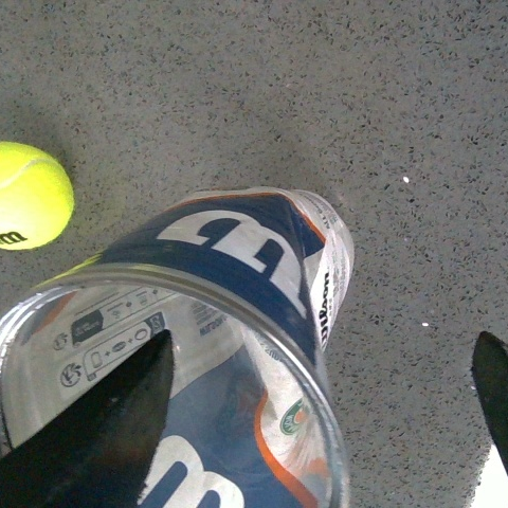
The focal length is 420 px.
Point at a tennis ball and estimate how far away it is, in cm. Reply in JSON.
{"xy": [10, 191], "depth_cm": 24.2}
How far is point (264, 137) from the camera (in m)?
0.263
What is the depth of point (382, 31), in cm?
23.8
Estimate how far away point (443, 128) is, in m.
0.241
